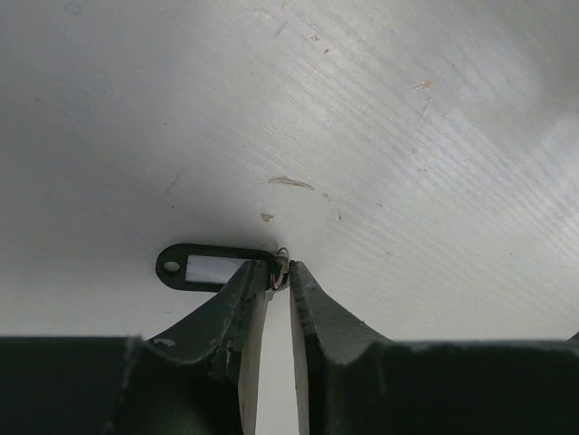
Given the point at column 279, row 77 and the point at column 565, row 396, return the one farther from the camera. the point at column 279, row 77
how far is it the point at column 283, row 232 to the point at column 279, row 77 about 0.060 m
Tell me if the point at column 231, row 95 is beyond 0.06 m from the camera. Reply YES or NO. YES
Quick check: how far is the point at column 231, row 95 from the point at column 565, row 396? about 0.112 m
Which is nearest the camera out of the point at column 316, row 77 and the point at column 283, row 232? the point at column 316, row 77
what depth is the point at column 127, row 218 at about 0.136 m
